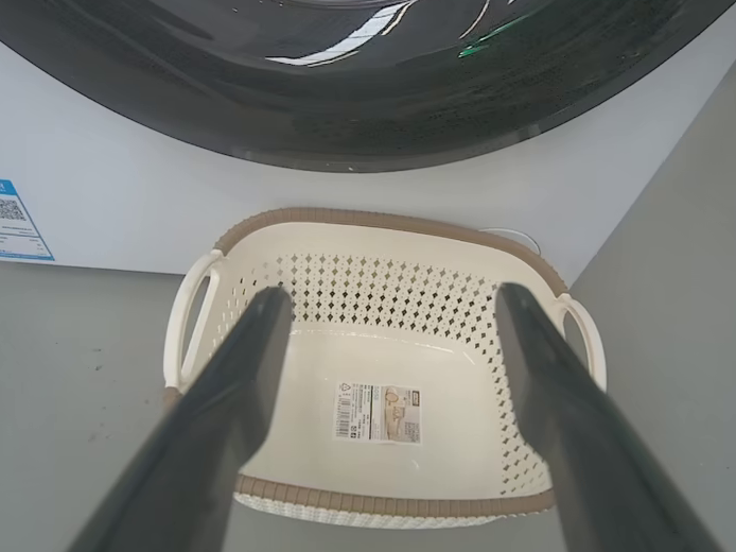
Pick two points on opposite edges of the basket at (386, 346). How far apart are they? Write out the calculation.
True span ≈ 22.9 cm
Edges: (370, 525), (398, 217)
Span in the image = √((398 - 370)² + (525 - 217)²) = 309 px
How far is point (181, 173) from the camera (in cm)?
40.0
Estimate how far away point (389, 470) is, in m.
0.424
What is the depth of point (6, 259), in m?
0.480
